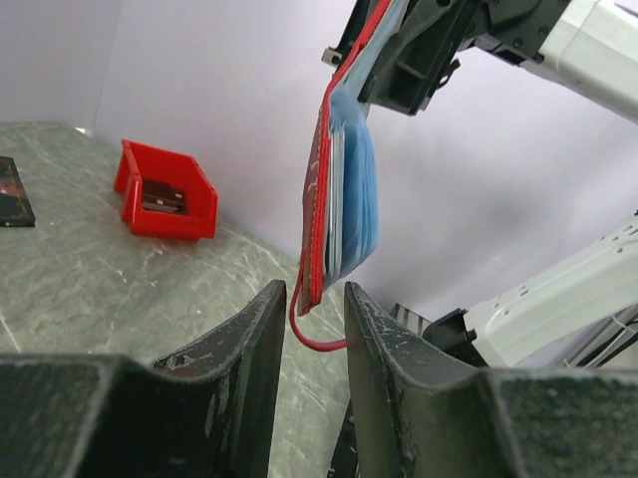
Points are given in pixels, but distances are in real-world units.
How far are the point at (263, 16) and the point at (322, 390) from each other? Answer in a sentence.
The distance of the point at (263, 16) from the point at (322, 390) is about 0.588 m.
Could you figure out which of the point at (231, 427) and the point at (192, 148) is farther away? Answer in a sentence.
Checking the point at (231, 427) against the point at (192, 148), the farther from the camera turns out to be the point at (192, 148).
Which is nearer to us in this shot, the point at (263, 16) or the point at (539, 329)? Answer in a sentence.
Looking at the point at (263, 16) and the point at (539, 329), what sits nearer the lens is the point at (539, 329).
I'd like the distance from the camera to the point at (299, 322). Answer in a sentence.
In this image, the depth of the point at (299, 322) is roughly 0.552 m.
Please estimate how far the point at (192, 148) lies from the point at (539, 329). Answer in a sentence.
Measured point to point, the point at (192, 148) and the point at (539, 329) are 0.651 m apart.
